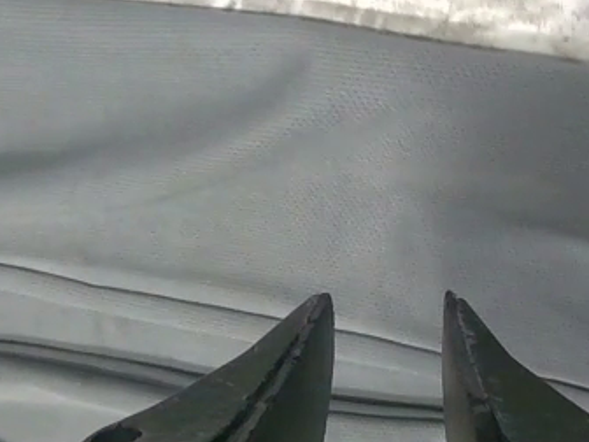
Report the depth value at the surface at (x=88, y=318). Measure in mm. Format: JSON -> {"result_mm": 232}
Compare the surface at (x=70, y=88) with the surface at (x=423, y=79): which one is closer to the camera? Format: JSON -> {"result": "surface at (x=423, y=79)"}
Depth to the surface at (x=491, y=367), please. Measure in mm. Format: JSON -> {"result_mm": 99}
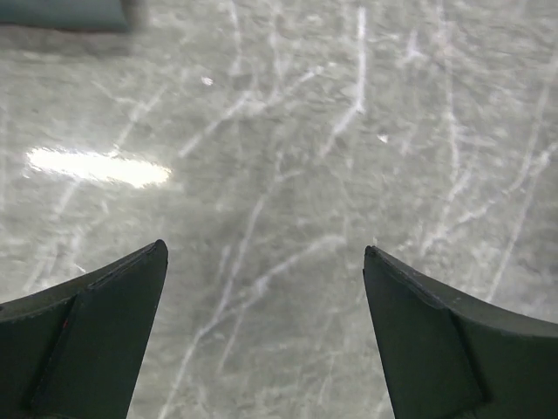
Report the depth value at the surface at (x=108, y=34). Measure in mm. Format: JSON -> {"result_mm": 260}
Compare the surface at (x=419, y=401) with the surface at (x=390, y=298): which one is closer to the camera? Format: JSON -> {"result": "surface at (x=419, y=401)"}
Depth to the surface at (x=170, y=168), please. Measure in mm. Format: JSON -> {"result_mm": 277}
